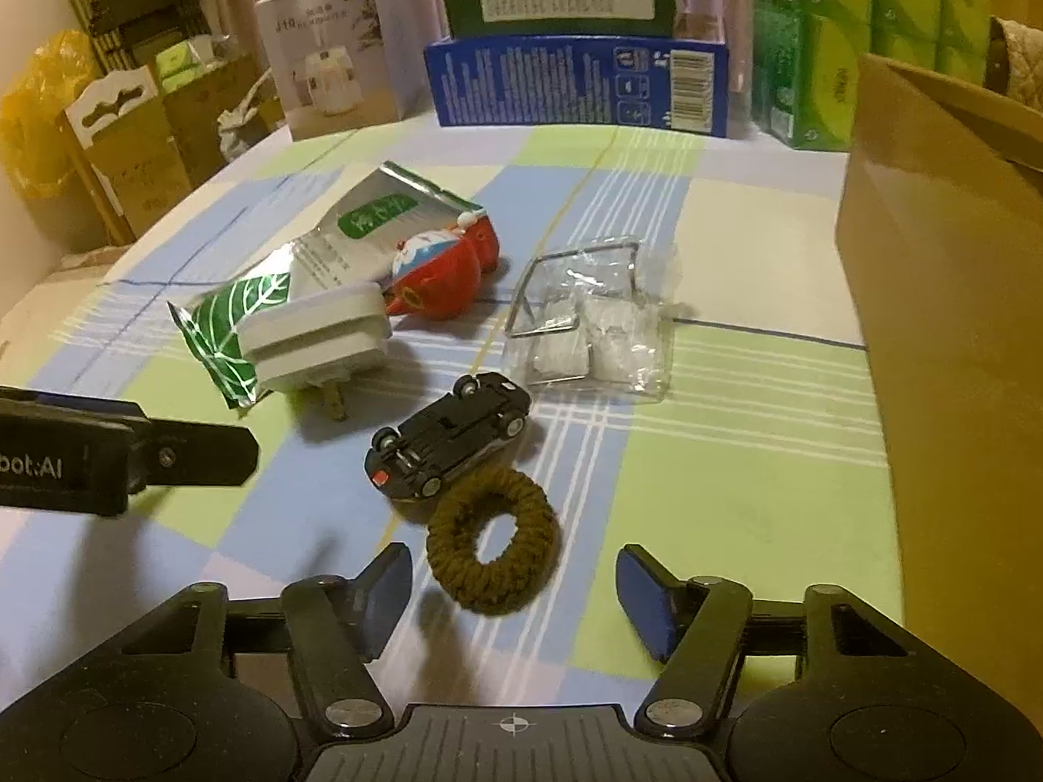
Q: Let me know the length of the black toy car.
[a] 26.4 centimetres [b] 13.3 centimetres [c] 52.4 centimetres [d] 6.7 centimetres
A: d
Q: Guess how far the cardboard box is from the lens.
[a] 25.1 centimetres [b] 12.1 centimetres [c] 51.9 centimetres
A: b
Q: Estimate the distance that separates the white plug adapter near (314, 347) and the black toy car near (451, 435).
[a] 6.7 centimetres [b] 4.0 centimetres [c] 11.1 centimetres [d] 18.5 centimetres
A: a
